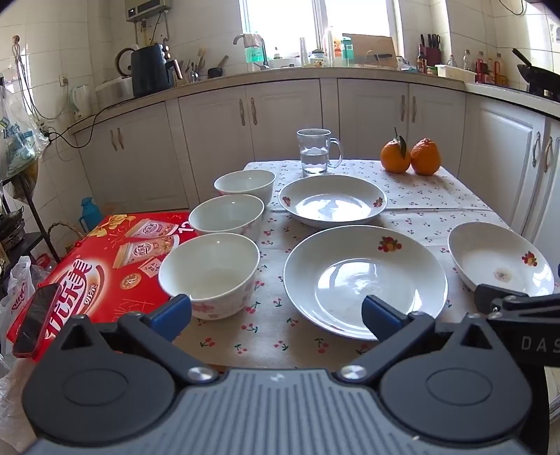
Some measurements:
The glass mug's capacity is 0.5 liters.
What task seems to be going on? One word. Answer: Tableware-handling
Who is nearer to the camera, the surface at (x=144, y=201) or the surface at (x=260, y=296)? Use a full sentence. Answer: Comparing how far the surface at (x=144, y=201) and the surface at (x=260, y=296) are from the camera, the nearer is the surface at (x=260, y=296).
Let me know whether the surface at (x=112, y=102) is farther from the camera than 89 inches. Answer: no
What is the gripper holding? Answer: Nothing, it looks empty
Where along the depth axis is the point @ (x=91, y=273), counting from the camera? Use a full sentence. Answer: The picture puts the point @ (x=91, y=273) at a depth of 15.5 inches.
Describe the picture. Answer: A dark gripper is in front of a kitchen table set with white bowls and plates, a glass mug and two round orange fruits, with cabinets and a counter behind.
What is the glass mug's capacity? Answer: 0.5 liters
